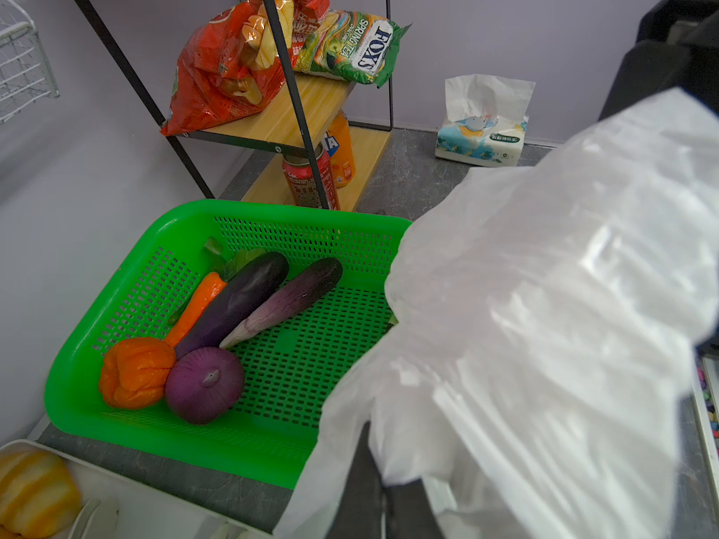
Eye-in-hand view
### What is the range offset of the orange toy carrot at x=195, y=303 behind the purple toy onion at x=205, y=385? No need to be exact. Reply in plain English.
The orange toy carrot at x=195, y=303 is 0.08 m farther back.

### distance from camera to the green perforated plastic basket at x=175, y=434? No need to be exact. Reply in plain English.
About 0.28 m.

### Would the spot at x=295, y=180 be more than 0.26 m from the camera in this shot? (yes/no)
yes

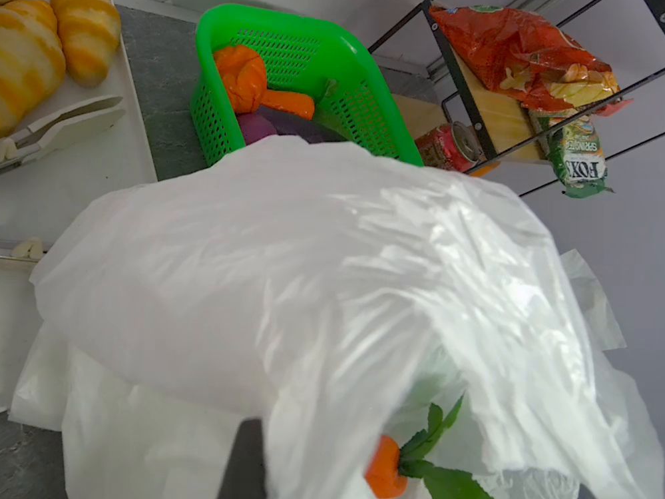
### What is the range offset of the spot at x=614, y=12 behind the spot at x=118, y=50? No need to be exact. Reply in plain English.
The spot at x=614, y=12 is 0.34 m farther back.

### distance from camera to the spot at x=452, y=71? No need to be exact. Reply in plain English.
About 0.53 m.

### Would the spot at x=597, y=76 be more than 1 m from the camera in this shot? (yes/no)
no

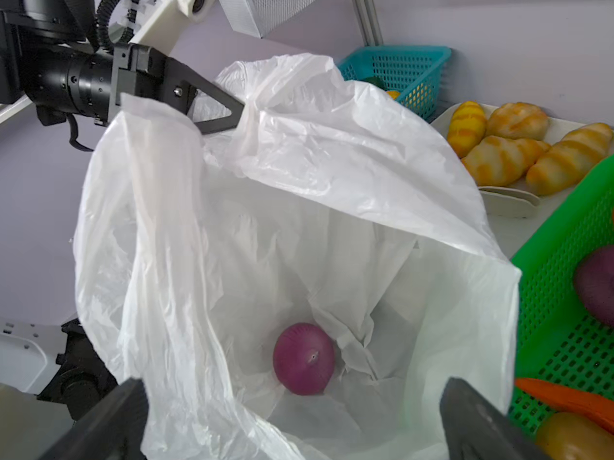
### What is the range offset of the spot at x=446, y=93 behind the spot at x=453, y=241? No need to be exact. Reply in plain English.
The spot at x=446, y=93 is 0.52 m farther back.

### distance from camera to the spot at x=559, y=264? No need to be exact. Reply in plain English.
About 0.33 m.

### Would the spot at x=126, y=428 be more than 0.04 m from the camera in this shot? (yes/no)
yes

